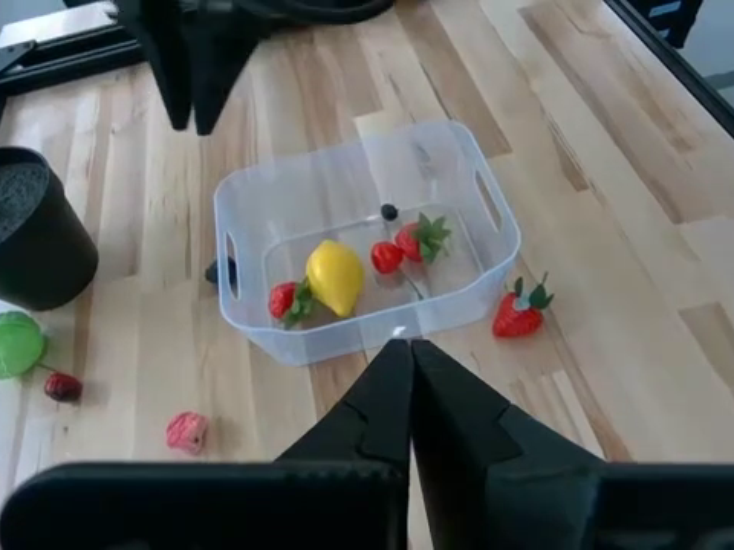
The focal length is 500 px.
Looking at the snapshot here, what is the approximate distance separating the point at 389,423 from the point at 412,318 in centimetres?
27.0

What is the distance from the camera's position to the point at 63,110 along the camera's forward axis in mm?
571

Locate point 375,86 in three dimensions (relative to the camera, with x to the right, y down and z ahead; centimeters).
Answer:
(0.9, -19.7, 51.9)

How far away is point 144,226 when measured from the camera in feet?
1.486

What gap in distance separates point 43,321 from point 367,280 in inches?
10.78

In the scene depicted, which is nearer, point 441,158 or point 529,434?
point 529,434

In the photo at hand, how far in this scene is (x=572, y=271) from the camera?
1.217 ft

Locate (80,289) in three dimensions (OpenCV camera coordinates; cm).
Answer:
(-24.6, 1.3, 42.5)

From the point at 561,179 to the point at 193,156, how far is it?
13.78 inches

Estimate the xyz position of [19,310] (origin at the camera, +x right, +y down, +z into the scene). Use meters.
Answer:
(-0.301, 0.031, 0.427)

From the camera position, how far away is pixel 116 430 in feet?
1.149

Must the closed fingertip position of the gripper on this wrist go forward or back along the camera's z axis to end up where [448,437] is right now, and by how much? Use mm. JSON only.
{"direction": "back", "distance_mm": 36}

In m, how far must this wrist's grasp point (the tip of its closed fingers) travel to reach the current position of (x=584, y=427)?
0.249

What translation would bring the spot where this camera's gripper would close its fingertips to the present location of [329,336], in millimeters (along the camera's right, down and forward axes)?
(-36, 22, 224)

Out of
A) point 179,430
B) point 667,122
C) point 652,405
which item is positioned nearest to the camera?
point 652,405

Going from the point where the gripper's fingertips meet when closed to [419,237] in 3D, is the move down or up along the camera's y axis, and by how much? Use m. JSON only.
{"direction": "up", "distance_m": 0.049}

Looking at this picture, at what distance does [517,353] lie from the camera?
13.48 inches

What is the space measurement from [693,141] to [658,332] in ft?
0.640

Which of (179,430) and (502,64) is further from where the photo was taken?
(502,64)

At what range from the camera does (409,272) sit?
1.276 ft

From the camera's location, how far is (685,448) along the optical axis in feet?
0.970

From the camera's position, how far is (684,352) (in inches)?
12.86

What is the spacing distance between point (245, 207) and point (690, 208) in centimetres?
37.0

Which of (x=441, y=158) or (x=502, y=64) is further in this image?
(x=502, y=64)

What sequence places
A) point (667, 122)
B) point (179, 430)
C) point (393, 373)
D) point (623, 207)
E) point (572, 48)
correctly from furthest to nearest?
point (572, 48)
point (667, 122)
point (623, 207)
point (179, 430)
point (393, 373)

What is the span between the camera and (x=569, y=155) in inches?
17.04

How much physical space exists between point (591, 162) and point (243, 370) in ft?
1.100
